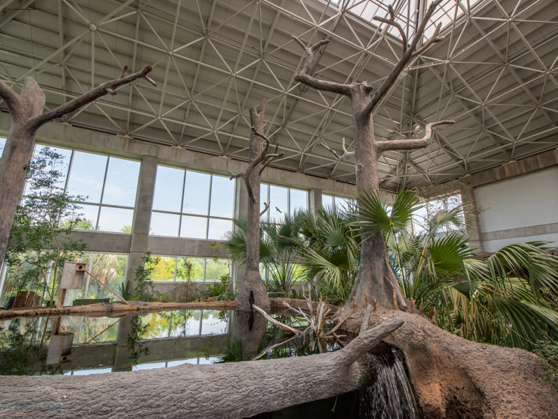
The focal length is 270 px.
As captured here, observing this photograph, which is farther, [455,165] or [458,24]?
[455,165]

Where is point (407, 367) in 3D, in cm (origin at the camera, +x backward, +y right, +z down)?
(-193, 88, 109)

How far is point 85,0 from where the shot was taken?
25.3ft

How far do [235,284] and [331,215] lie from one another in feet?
25.6

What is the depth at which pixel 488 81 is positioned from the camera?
11286 mm

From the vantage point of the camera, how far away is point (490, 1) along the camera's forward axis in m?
8.97

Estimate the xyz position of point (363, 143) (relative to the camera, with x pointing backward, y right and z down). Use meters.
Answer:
(-3.88, 1.17, -0.92)

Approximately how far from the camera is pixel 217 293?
9922 millimetres

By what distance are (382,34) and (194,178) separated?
9.30 meters

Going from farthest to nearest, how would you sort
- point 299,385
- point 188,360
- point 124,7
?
1. point 124,7
2. point 188,360
3. point 299,385

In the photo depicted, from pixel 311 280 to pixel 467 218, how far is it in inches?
93.2

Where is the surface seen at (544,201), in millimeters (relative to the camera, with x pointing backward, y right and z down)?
(-12895, 11914, -342)

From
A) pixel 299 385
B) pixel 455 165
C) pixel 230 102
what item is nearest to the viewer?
pixel 299 385

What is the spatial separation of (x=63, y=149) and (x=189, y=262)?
21.6ft

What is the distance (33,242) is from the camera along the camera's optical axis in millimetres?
7427

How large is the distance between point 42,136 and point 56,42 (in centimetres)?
338

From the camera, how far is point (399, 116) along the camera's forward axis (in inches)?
525

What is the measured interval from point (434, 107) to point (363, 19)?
17.5ft

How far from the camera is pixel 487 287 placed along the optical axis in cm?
236

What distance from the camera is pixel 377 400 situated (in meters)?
1.83

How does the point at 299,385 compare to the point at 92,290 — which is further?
the point at 92,290

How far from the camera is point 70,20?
26.2 feet

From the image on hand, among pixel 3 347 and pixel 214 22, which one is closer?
pixel 3 347
